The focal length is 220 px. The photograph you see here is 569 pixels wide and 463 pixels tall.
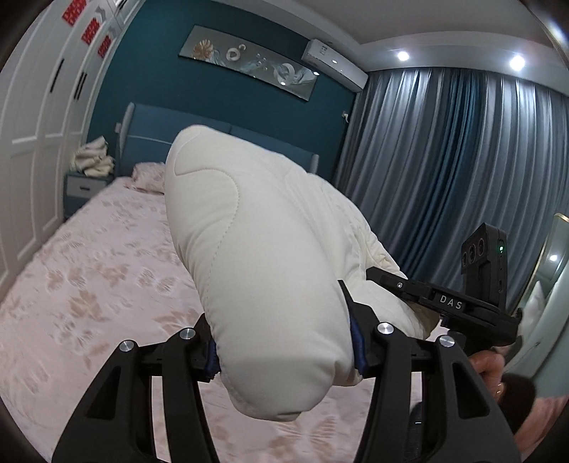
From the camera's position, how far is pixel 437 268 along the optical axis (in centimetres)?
136.8

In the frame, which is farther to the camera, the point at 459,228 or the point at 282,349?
the point at 459,228

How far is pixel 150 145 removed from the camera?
1.411m

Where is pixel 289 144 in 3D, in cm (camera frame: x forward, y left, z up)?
(208.3, -4.8, 86.7)

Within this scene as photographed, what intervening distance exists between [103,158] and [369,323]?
2.000 metres

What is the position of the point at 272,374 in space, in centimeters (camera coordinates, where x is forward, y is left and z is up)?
(6.3, 0.4, -4.8)

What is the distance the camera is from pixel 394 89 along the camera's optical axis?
1.743 meters

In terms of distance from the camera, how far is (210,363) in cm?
6.6

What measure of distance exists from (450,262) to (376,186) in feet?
3.423

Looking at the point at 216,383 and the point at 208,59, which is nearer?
the point at 216,383

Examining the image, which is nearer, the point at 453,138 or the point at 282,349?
the point at 282,349

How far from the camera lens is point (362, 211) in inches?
83.64

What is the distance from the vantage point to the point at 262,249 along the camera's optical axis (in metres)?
0.083

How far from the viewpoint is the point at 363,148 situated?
2158 millimetres

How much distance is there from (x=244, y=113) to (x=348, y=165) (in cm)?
129.4

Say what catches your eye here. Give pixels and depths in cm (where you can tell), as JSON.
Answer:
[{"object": "bed", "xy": [89, 271]}, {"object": "thick cream quilted garment", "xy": [256, 249], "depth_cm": 8.3}]

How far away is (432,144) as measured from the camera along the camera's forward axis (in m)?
1.432

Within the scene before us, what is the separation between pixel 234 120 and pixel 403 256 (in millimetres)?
1923
